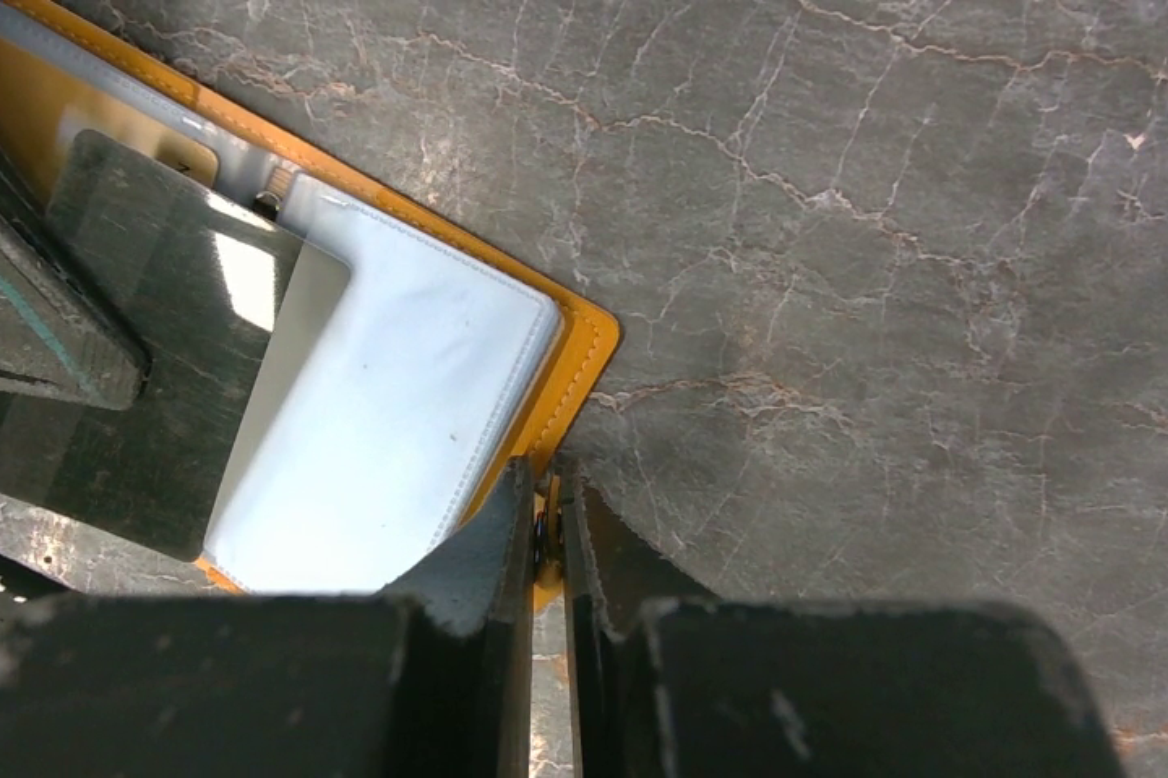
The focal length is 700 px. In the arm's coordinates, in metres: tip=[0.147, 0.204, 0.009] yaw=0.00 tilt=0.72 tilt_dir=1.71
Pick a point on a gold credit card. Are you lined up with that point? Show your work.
Gold credit card: at (33, 104)
Going straight down, the gripper lands at: (554, 461)
Error right in the image: about -0.111 m
Error up in the image: about 0.078 m
Image right, in the arm's axes = (cos(yaw), sin(yaw)) = (cos(0.00), sin(0.00)) = (1.000, 0.000)
Image up, in the arm's axes = (-sin(yaw), cos(yaw)) = (0.000, 1.000)
Move = error right * image right + error up * image up = -0.111 * (1.000, 0.000) + 0.078 * (0.000, 1.000) = (-0.111, 0.078) m
Goal = tip + move = (0.147, 0.204) + (-0.111, 0.078) = (0.036, 0.282) m
Length of the move = sqrt((-0.111)^2 + 0.078^2) = 0.136 m
Lined up (within 0.02 m)? 0.136 >= 0.02, so no
